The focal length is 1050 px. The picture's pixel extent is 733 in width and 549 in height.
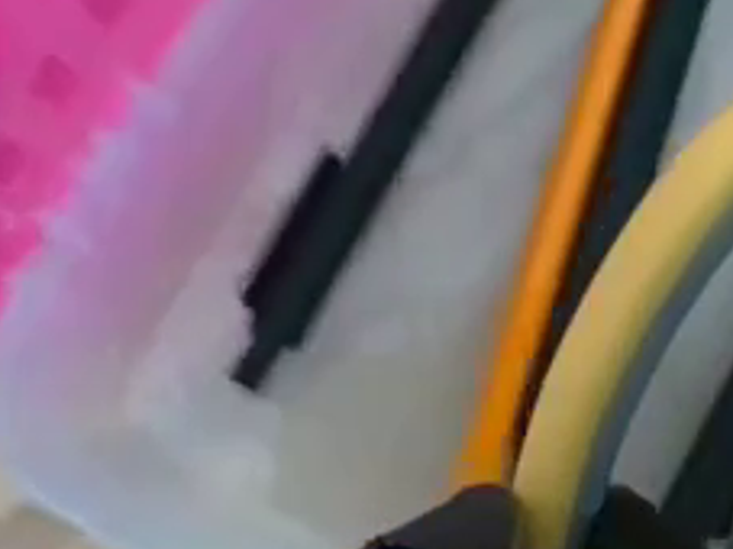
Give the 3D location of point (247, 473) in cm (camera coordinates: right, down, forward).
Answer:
(-2.1, 3.4, 17.9)

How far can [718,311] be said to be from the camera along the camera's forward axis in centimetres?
18.8

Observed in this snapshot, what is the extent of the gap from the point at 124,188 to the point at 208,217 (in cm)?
1.6

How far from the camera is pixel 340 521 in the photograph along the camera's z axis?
17.9 cm

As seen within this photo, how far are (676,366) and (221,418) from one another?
8.2cm

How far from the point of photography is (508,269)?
0.622 ft

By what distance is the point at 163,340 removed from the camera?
184mm

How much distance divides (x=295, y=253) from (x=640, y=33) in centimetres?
7.5

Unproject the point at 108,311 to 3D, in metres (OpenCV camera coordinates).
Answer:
(-0.042, 0.006, 0.174)

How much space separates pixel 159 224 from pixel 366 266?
37 millimetres

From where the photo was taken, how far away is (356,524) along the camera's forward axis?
0.590 feet

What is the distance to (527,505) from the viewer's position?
0.09 meters

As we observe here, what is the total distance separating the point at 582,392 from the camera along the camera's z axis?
0.09 m

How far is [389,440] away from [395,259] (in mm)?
32

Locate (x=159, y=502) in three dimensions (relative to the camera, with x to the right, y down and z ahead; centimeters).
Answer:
(-3.5, 3.8, 17.5)

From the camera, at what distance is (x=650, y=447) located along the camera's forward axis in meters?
0.18

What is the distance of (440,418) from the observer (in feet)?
0.60

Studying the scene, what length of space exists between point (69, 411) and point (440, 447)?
0.06 meters
